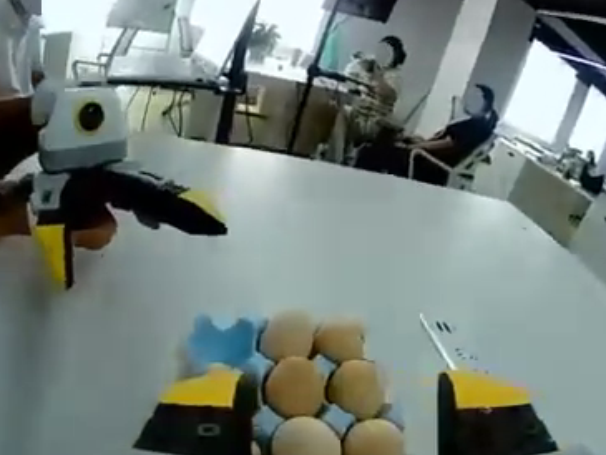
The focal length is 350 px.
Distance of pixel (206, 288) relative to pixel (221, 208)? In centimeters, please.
approx. 17 cm
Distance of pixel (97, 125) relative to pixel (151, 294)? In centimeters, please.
approx. 16 cm
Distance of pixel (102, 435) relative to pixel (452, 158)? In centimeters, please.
approx. 219 cm
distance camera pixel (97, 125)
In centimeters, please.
approx. 23 cm
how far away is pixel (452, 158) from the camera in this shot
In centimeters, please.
approx. 201 cm
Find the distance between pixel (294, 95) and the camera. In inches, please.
approx. 81 in
